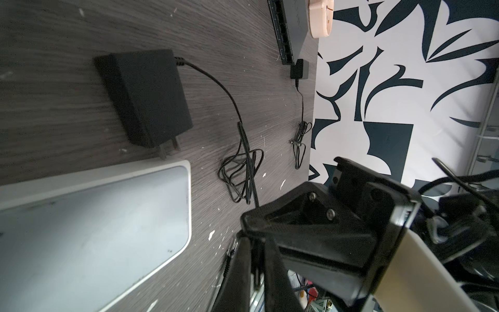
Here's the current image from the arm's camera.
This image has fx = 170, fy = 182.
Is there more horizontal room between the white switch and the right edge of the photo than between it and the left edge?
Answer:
Yes
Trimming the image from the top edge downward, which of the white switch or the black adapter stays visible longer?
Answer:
The white switch
